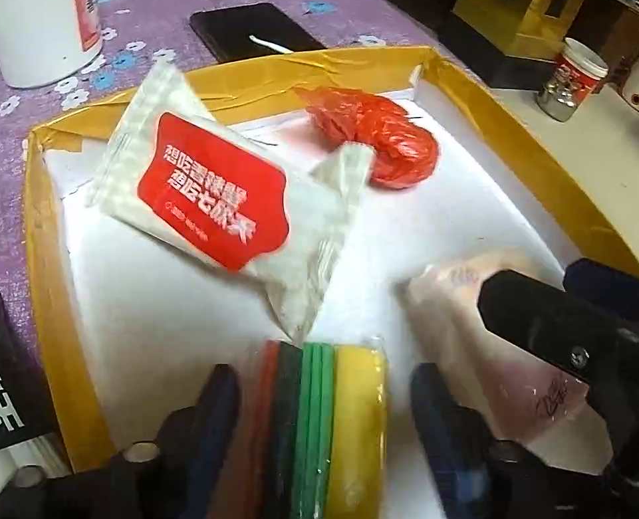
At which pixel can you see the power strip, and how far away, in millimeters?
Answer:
Not in the image
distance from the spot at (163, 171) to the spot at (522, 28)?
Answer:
Roughly 2063 mm
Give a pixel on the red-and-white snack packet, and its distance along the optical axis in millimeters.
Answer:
(217, 190), 145 mm
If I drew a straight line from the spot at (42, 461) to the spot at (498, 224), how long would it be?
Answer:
Roughly 230 mm
